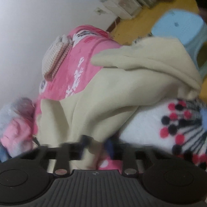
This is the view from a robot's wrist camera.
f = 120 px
(1) Along the viewing direction, how far away is the bunched cream sleeve near (x=113, y=95)? Answer in millimetres. Just the number.
Solution: 129
(2) How far back from the lens is the surface at (x=56, y=41)? Answer in millimetres. Just the number.
Solution: 613
(3) Measured from the camera, is the surface at (x=107, y=74) farther than the surface at (x=171, y=103)? (yes/no)
Solution: yes
(4) More than 800 millimetres between the camera and the surface at (x=1, y=62)? (yes/no)
Solution: yes
(5) what's the real distance the surface at (x=113, y=8) to the bunched cream sleeve near (x=113, y=95)
Answer in millimetres. Just the number.
Solution: 1491
